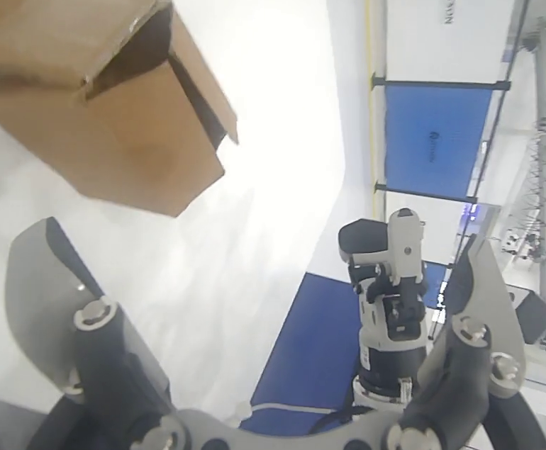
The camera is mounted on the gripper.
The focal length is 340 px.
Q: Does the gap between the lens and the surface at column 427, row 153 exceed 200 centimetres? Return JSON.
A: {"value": true}
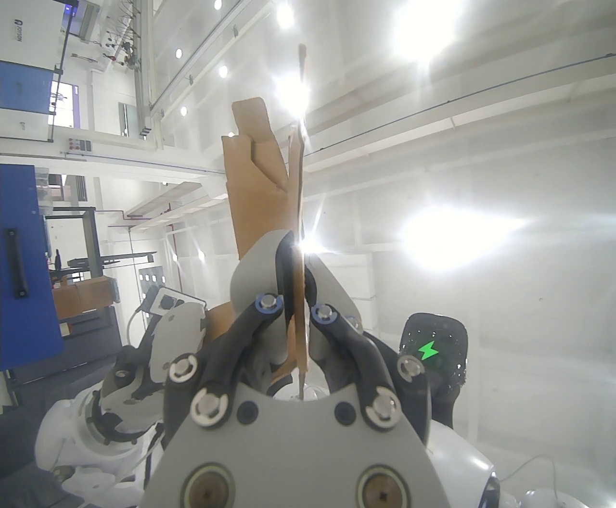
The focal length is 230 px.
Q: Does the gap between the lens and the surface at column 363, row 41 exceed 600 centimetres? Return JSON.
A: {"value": false}
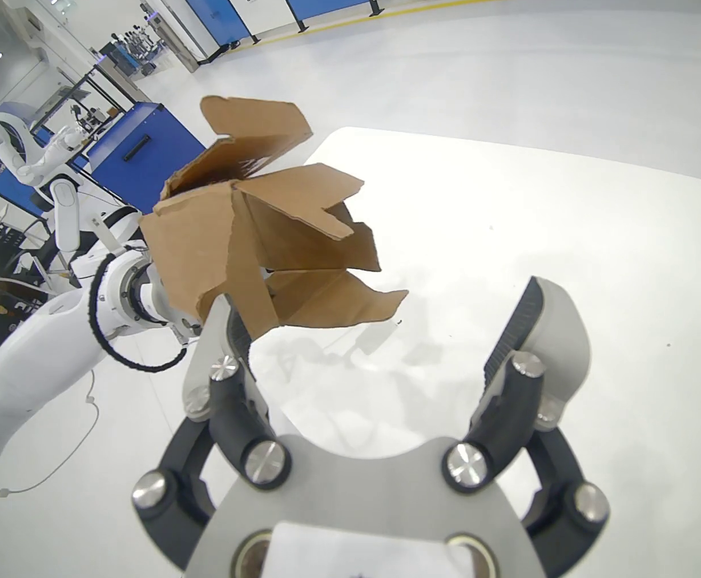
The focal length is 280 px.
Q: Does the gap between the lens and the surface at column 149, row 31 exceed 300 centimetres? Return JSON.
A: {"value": true}
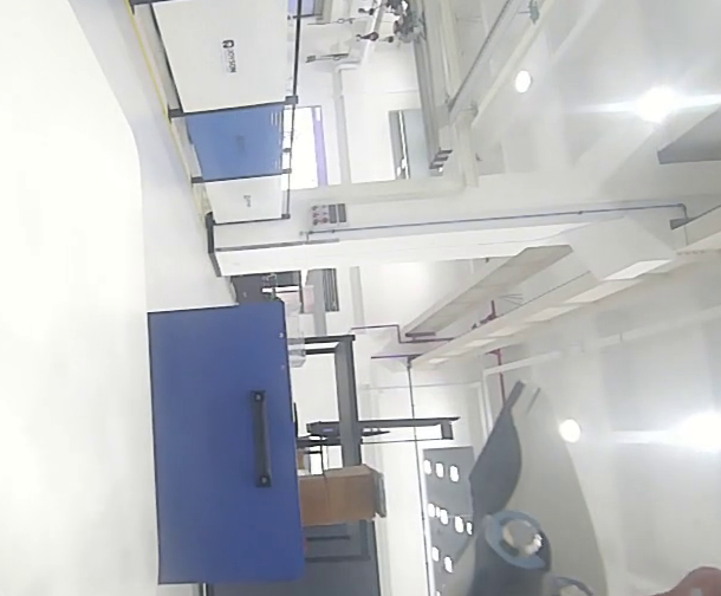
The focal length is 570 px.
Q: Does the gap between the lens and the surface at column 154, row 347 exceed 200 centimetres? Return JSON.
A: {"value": false}
